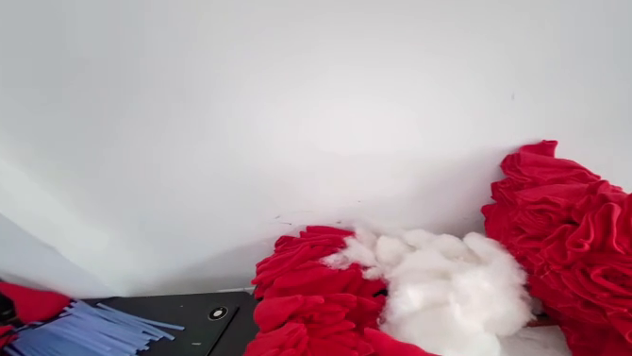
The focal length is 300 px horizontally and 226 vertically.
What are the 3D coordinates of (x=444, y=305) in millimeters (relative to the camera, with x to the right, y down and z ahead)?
(186, 248, 380)

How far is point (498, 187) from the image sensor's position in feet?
1.81

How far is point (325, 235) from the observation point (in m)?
0.69

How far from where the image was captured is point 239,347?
0.60 m

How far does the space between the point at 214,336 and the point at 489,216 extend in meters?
0.69

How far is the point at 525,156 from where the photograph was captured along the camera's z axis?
1.617ft

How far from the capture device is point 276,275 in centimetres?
63.7

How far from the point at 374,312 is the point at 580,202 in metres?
0.42

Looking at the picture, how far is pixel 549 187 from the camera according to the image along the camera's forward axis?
434 mm

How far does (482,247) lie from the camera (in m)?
0.46

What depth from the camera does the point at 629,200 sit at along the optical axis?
0.31m

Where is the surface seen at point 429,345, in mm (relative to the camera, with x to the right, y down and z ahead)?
(166, 334, 377)

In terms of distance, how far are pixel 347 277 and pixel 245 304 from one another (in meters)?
0.31

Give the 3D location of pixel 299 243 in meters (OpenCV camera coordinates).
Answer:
(-0.038, 0.201, 0.683)

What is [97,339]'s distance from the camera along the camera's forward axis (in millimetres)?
699
